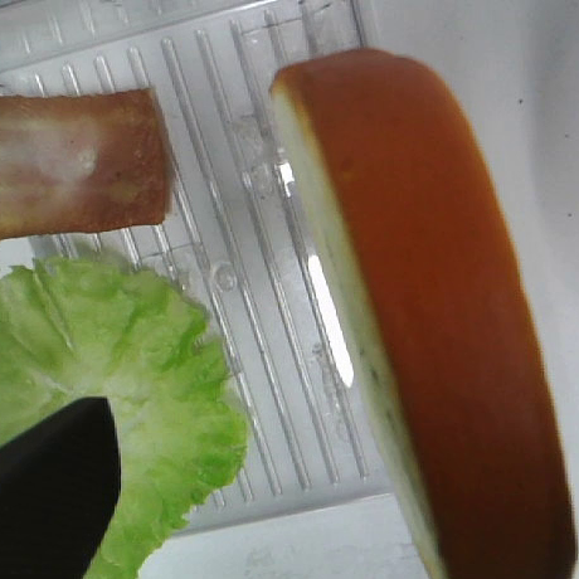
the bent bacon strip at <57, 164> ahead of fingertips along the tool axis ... 10.0 cm
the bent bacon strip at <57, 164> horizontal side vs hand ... left
